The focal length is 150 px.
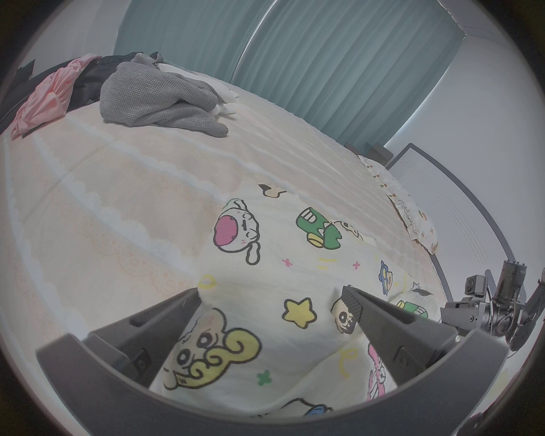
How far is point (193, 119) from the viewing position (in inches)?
7.81

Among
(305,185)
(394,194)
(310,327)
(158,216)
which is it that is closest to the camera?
(310,327)

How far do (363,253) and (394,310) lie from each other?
0.100 m

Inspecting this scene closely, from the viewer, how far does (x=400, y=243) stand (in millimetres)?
351

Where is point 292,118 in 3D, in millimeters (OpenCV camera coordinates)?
(122, -585, 759)

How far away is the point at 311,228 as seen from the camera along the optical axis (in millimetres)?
128

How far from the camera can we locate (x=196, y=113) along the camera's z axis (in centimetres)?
20.4

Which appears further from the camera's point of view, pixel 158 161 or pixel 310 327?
pixel 158 161

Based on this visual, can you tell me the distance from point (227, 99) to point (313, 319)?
1.260 ft

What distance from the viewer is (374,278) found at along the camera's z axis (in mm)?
127

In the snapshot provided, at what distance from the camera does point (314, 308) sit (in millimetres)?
85

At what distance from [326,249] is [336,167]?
425mm

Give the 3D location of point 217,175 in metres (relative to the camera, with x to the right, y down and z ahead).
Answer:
(-0.063, -0.049, 0.162)

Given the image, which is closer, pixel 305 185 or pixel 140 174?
pixel 140 174

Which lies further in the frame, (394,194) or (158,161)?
(394,194)

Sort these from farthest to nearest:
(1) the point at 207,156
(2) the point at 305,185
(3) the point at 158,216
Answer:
(2) the point at 305,185 > (1) the point at 207,156 > (3) the point at 158,216

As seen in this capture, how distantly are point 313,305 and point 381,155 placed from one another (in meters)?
1.697

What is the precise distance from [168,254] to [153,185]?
0.240ft

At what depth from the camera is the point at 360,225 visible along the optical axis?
26.3 cm

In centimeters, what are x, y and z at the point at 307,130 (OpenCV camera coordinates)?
(19.5, -47.4, 70.9)

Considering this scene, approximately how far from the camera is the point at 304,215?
13.2 centimetres

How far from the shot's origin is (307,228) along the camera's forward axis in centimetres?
12.5

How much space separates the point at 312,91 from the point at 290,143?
3.765 ft
